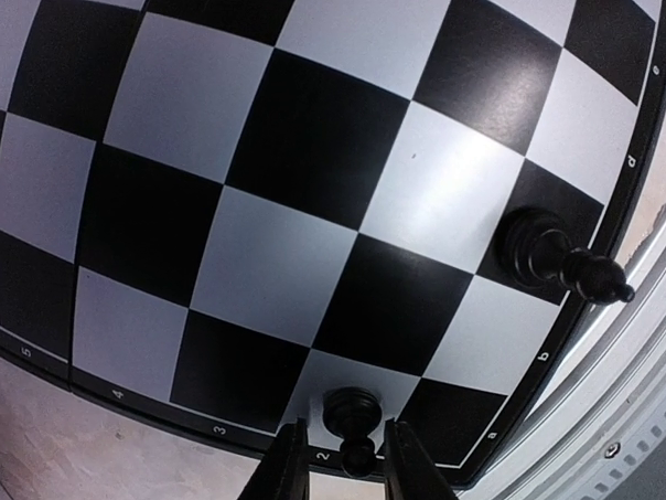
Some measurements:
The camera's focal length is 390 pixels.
1. Estimate the distance from the camera to pixel 599,181.
A. 2 inches B. 1 inch C. 3 inches
C. 3 inches
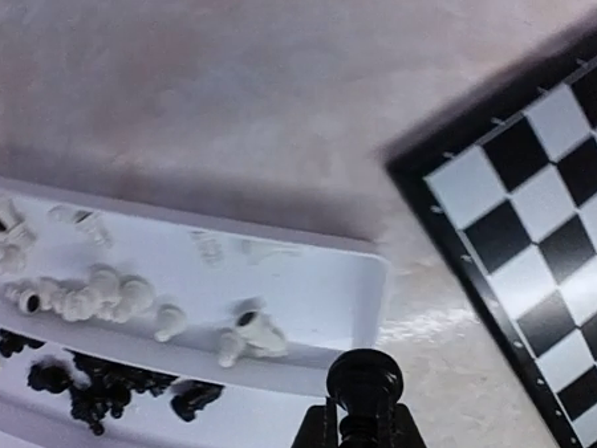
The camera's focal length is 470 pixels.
2. Estimate the distance from the camera to pixel 165,255.
A. 19 inches B. 36 inches C. 10 inches D. 68 inches
C. 10 inches
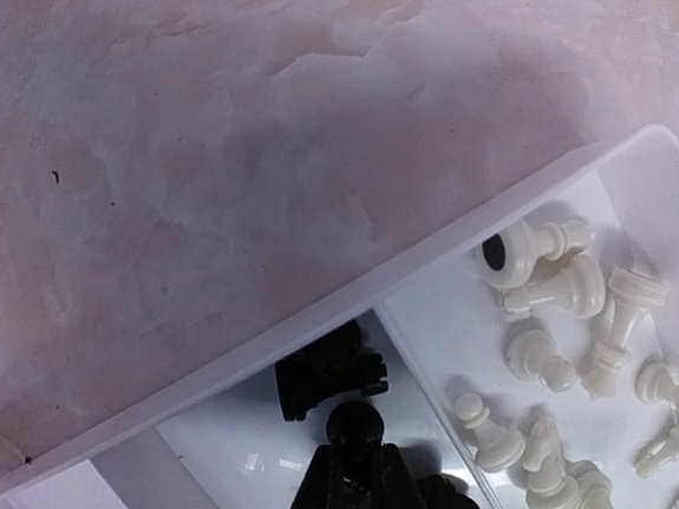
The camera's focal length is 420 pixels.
3. Estimate the distance from the camera to pixel 464,281.
A. 4 inches B. 3 inches
A. 4 inches
